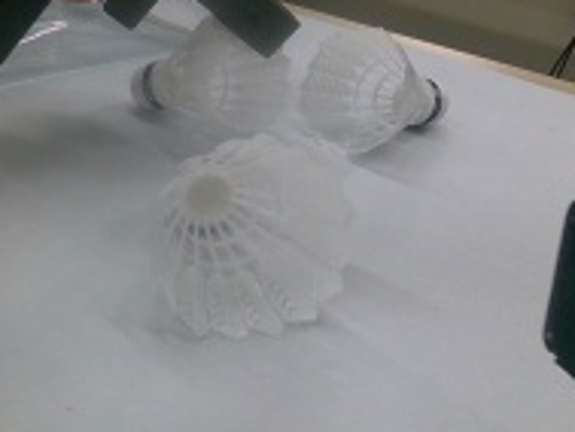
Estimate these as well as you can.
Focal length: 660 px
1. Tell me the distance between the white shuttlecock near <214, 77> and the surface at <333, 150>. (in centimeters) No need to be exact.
7 centimeters
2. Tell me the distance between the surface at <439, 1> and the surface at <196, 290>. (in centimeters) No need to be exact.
152 centimeters
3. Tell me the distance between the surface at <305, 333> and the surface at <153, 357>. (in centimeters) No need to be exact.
5 centimeters
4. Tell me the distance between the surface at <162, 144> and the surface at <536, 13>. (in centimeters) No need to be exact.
138 centimeters
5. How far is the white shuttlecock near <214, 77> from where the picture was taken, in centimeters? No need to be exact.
32 centimeters
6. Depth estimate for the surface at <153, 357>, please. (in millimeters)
191 millimeters
